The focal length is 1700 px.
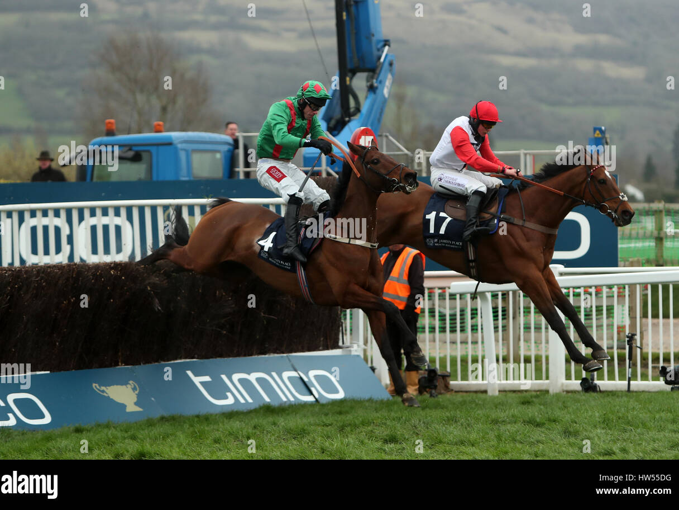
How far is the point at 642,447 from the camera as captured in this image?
9996 millimetres

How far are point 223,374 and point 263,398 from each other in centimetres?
39

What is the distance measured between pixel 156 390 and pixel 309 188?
79.4 inches

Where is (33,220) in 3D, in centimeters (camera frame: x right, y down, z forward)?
(-336, -38, 1867)

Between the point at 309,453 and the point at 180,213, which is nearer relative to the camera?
the point at 309,453

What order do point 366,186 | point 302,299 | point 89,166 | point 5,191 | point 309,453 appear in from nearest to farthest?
point 309,453 < point 366,186 < point 302,299 < point 5,191 < point 89,166

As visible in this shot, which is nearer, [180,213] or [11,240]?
[180,213]

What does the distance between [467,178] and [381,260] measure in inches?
65.9

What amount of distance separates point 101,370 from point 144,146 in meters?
16.5

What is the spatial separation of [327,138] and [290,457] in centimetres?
373

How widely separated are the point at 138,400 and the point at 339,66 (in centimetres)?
1499

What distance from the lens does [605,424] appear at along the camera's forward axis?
11.2m

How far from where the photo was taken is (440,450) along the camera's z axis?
10236 mm

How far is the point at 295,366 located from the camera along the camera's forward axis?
49.6 feet

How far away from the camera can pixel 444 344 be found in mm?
20987

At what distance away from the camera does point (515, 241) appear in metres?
13.8

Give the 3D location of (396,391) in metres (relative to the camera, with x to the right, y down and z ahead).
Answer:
(0.44, 1.05, 13.14)

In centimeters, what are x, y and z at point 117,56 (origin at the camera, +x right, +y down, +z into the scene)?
(-908, -812, 6954)

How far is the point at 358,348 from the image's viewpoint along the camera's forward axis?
16532mm

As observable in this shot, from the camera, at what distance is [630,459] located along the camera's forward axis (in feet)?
30.6

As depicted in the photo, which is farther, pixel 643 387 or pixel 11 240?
pixel 11 240

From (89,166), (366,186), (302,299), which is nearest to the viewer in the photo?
(366,186)
